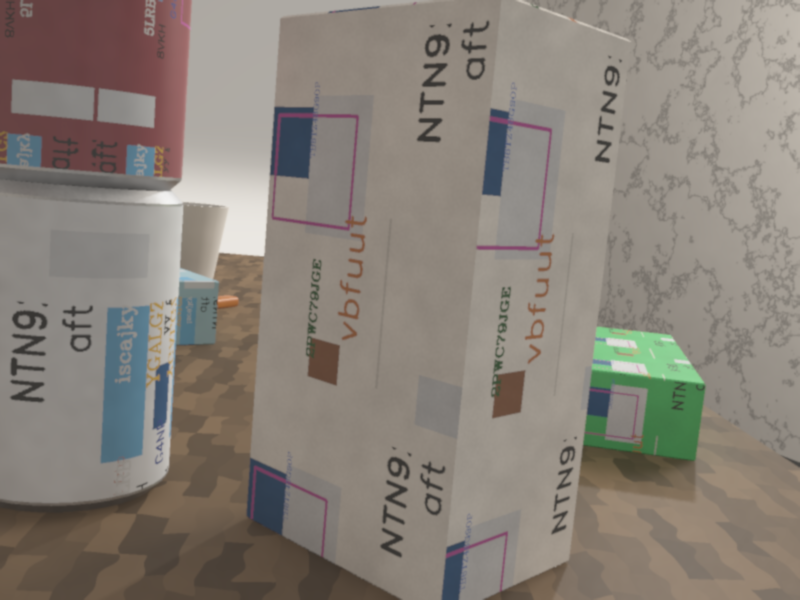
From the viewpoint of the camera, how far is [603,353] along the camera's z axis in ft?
1.559

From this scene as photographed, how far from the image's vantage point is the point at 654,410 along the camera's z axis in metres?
0.423

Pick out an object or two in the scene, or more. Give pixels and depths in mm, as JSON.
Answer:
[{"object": "can", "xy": [85, 343], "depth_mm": 286}]

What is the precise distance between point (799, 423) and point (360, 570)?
3.502 meters

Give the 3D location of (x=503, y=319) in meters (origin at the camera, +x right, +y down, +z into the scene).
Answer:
(0.029, 0.005, 0.244)

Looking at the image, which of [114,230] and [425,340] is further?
[114,230]

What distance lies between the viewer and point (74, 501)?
0.959ft

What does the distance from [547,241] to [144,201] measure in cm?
13.5

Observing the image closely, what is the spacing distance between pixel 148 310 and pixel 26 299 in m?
0.039

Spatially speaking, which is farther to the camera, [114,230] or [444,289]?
[114,230]

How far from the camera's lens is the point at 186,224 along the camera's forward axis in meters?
0.909

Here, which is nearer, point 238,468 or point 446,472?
point 446,472

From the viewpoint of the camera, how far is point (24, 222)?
0.277 m

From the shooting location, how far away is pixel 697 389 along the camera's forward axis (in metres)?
0.418

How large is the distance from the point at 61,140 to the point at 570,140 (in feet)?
0.518

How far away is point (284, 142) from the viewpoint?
283mm

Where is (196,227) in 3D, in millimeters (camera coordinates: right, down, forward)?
(-213, -76, 913)

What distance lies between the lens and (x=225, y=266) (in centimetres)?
108.9
